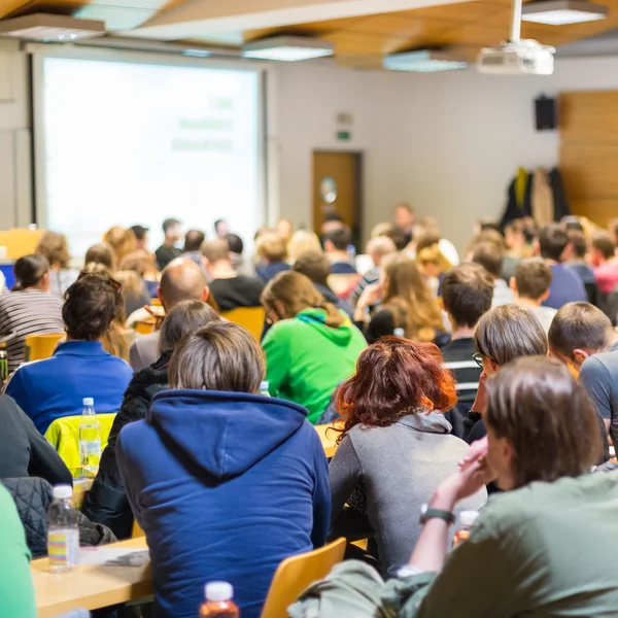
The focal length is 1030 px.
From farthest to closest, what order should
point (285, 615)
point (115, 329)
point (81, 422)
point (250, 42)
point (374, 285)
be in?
point (250, 42)
point (374, 285)
point (115, 329)
point (81, 422)
point (285, 615)

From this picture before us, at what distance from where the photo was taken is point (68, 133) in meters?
10.9

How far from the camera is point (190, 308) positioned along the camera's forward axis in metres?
3.69

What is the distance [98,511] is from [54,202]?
8.12 meters

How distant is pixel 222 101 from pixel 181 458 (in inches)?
397

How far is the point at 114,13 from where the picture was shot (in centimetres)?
923

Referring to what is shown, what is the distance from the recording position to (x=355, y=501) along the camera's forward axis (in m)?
3.03

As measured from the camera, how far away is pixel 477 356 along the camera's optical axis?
3531mm

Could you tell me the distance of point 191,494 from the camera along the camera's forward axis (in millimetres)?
2414

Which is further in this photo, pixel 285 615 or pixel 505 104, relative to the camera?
pixel 505 104

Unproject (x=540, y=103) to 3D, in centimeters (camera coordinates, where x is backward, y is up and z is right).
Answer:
(-1319, 263, 296)

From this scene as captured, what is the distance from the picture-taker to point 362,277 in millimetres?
8188

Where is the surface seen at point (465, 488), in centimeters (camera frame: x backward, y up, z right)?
(-194, -34, 29)

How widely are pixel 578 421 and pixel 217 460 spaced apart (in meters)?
0.94

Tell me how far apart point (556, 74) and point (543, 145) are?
915mm

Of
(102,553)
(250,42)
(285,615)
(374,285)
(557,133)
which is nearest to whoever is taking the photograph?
(285,615)

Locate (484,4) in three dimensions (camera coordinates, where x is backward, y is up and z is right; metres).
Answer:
(-9.50, 2.81, 1.62)

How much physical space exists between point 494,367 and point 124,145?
8.74 m

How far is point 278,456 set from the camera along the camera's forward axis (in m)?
2.53

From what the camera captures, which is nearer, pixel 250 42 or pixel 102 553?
pixel 102 553

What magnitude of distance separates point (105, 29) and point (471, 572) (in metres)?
8.52

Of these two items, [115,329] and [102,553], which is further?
[115,329]

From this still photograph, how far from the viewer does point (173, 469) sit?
2.44 m
